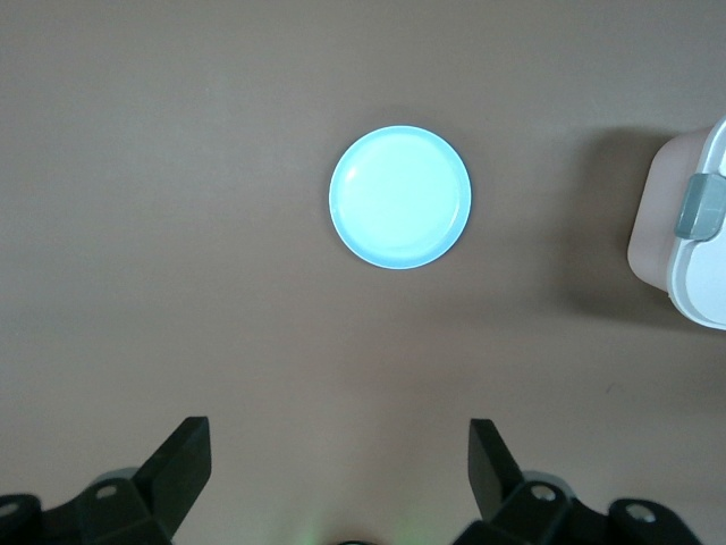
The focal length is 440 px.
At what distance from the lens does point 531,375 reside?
2.089 ft

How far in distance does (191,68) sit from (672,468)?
0.894 metres

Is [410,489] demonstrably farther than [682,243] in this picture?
Yes

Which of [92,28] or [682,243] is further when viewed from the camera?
[92,28]

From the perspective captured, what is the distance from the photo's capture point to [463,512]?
0.686m

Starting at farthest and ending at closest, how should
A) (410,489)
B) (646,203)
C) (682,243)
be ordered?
(410,489) → (646,203) → (682,243)

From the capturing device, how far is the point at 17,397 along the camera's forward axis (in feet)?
2.206

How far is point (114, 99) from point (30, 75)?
0.113 meters

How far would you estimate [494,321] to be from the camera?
623 millimetres

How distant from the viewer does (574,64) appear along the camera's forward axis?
552 millimetres

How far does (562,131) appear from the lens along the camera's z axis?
56.9cm

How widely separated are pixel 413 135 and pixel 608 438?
52.8 cm

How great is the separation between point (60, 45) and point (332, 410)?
0.616 metres

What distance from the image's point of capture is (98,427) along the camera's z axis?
678 mm

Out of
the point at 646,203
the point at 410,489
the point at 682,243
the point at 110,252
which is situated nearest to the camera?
the point at 682,243

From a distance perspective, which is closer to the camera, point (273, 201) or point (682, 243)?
point (682, 243)

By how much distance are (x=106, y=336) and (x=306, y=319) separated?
30.3 centimetres

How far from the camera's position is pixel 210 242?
0.614 metres

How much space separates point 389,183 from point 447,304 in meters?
0.187

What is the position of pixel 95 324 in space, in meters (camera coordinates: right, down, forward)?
(-0.400, 0.069, 0.644)

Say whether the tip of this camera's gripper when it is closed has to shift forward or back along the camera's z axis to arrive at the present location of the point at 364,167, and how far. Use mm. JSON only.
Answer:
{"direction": "forward", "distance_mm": 413}

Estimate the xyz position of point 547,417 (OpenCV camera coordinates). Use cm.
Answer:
(26.8, 20.8, 64.9)

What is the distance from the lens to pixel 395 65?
0.560 meters

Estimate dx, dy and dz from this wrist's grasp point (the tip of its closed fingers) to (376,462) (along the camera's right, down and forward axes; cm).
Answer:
(2.5, 22.2, 50.9)

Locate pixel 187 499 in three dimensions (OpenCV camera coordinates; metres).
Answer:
(-0.054, 0.067, 0.133)

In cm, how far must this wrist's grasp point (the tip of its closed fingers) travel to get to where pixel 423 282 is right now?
46.3

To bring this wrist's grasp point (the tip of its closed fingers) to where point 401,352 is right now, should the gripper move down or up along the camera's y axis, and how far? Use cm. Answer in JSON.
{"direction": "down", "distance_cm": 4.6}
